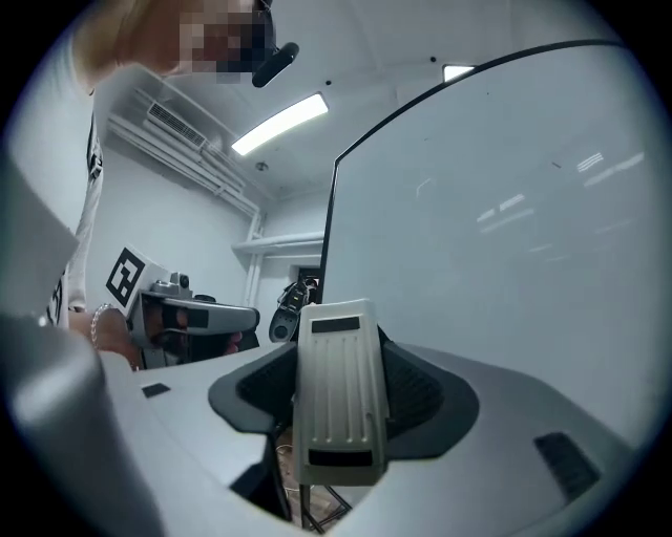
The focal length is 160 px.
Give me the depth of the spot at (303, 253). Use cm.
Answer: 252
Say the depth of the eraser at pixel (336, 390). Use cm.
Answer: 8
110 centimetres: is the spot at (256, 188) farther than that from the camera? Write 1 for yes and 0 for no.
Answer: 1
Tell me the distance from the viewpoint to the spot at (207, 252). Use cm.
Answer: 217
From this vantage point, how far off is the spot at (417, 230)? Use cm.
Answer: 20
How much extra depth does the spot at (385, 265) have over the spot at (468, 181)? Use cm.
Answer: 9
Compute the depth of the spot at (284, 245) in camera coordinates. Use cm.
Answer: 230
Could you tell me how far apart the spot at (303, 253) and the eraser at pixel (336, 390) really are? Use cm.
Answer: 253
